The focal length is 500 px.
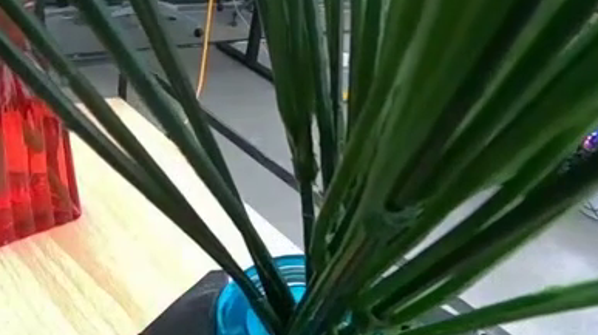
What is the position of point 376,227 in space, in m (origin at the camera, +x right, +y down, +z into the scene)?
(0.010, 0.008, 0.067)

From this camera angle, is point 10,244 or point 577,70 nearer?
point 577,70

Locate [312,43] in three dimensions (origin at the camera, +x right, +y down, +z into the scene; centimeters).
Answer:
(0.2, -1.8, 7.4)

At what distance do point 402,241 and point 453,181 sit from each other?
0.038 ft

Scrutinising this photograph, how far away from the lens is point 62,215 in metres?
0.242

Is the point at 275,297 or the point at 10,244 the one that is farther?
the point at 10,244

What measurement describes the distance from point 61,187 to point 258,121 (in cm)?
247.6

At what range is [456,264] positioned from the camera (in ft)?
0.220

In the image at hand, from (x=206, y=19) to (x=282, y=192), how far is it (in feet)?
5.740

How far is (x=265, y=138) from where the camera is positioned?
255.7 centimetres

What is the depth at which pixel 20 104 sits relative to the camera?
20.9 centimetres

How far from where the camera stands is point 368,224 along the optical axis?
0.222 ft

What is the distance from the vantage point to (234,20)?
3.899 m

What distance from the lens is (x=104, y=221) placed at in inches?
9.99

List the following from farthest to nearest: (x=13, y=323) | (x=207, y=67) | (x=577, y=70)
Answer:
(x=207, y=67)
(x=13, y=323)
(x=577, y=70)

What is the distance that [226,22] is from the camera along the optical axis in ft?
12.732

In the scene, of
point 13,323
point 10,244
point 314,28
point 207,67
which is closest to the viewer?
point 314,28

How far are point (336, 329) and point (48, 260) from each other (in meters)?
0.188

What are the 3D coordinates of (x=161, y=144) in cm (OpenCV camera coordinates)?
(-9.3, -1.5, 33.1)

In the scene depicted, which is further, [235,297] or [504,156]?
[235,297]

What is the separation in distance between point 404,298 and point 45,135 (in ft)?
0.657

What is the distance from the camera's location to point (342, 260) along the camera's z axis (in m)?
0.072

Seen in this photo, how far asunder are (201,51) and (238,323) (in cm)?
329.1
